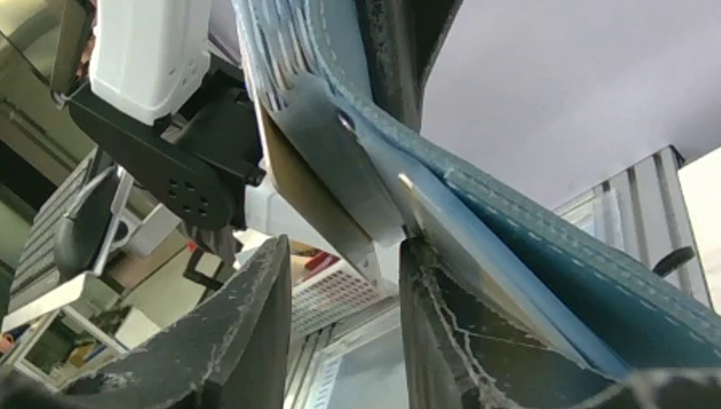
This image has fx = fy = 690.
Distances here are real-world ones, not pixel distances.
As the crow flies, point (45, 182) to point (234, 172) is 5.12m.
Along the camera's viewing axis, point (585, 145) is 0.72m out.
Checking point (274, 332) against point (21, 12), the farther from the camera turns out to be point (21, 12).
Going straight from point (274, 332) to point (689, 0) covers 0.61m.
